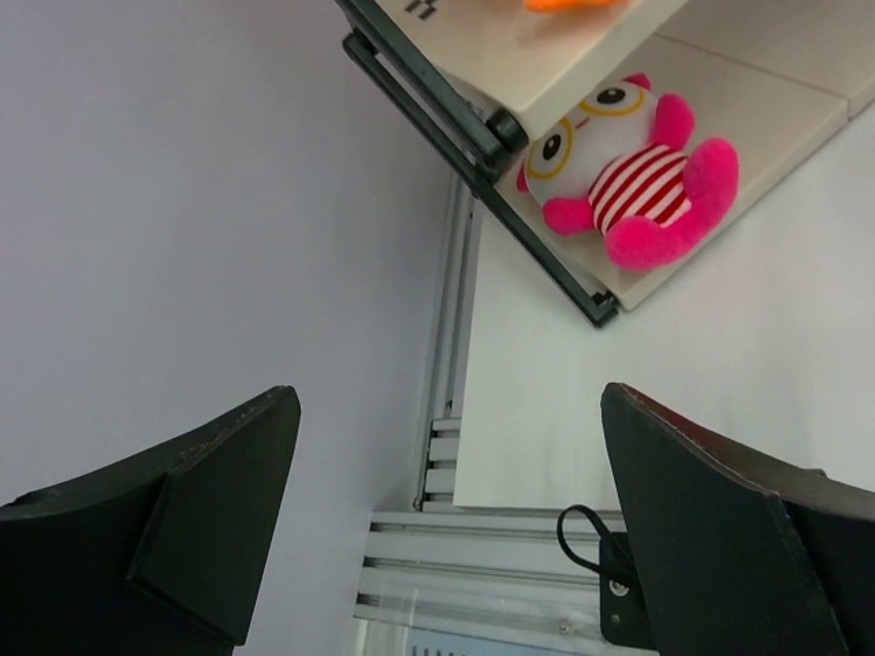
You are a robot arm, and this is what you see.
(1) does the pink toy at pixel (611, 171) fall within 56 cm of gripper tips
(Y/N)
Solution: Y
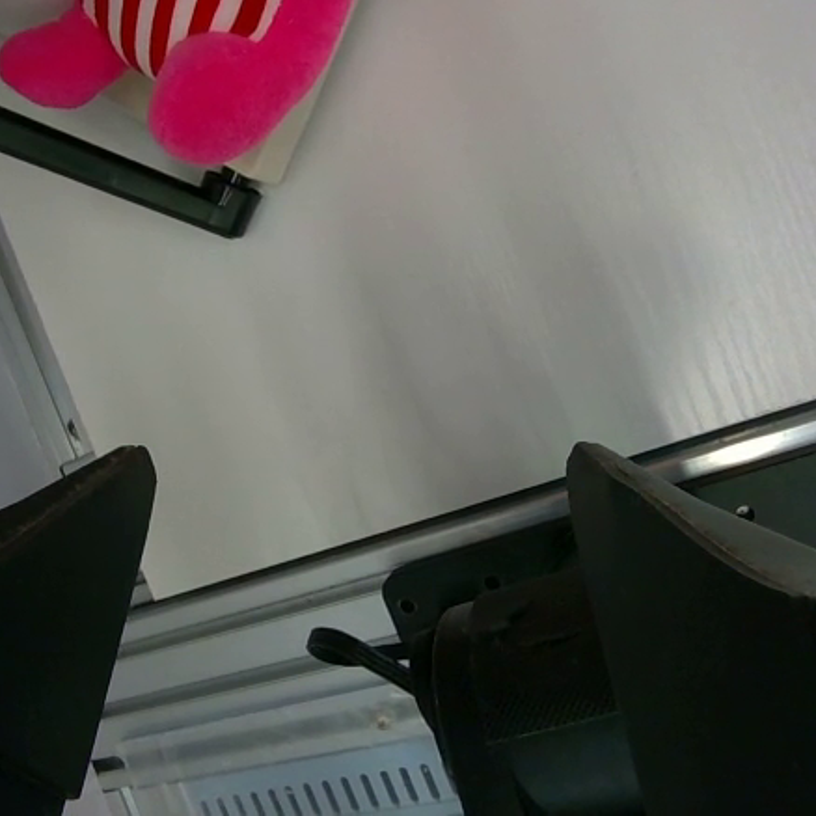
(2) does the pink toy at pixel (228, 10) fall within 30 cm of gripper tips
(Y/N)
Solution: Y
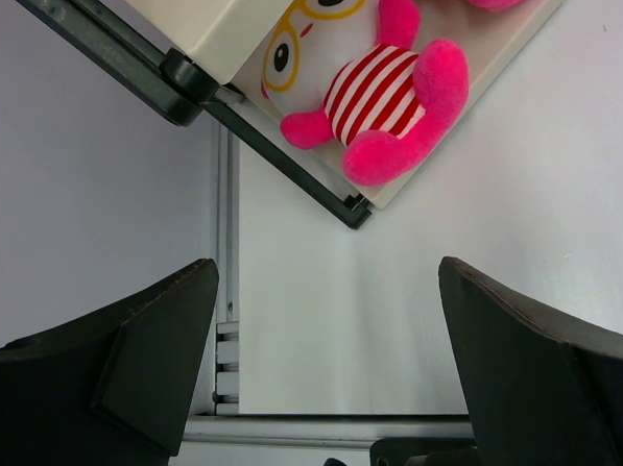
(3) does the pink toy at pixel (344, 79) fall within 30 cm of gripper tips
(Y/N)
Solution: Y
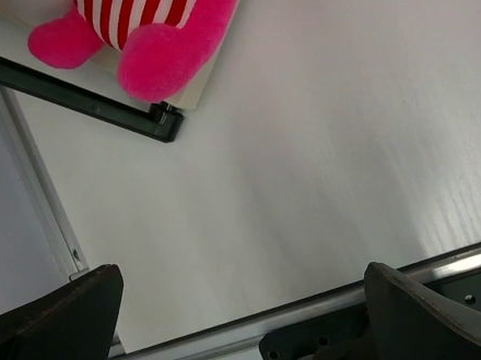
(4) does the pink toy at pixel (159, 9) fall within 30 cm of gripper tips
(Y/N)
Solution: Y
